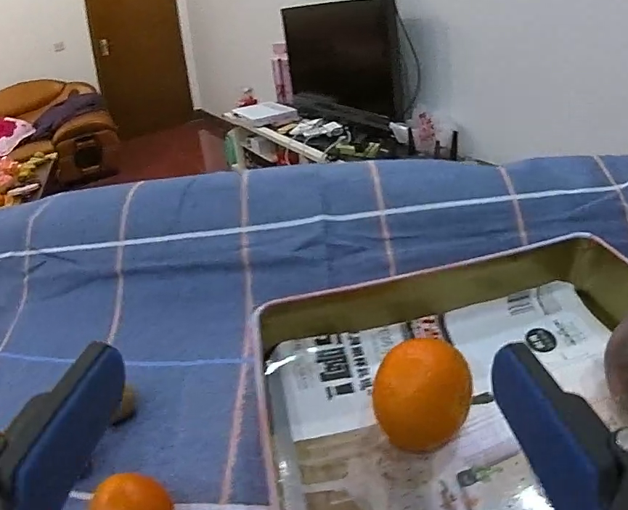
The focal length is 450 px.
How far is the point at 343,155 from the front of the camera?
149.3 cm

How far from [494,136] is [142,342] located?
1.316 meters

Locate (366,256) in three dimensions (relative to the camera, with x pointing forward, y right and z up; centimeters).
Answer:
(27.2, 3.2, -0.1)

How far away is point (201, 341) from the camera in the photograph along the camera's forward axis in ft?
0.834

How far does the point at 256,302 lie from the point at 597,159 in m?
0.271

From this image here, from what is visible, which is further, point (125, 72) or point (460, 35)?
point (125, 72)

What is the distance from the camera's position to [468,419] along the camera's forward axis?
0.620 ft

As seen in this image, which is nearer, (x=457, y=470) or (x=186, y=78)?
(x=457, y=470)

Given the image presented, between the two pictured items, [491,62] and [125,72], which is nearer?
[491,62]

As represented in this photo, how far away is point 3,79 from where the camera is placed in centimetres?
305.3

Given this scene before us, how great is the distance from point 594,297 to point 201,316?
0.244 metres

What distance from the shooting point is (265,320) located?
0.208 metres

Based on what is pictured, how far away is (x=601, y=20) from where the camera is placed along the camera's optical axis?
82.6 cm

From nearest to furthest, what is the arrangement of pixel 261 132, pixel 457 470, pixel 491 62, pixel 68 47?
pixel 457 470 < pixel 491 62 < pixel 261 132 < pixel 68 47

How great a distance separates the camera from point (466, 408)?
169mm

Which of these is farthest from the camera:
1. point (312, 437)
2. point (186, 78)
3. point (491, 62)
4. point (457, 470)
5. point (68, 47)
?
point (186, 78)

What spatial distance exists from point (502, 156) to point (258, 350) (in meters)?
1.329

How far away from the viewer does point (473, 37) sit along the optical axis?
1213mm

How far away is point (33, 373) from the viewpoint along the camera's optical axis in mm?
232

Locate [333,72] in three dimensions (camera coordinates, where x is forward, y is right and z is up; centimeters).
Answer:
(170.3, 8.2, 73.8)

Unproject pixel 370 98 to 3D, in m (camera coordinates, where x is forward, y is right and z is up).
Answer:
(1.571, 0.212, 0.579)

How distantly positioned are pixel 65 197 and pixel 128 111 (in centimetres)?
404.6

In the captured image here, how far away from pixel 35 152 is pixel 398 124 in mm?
2179
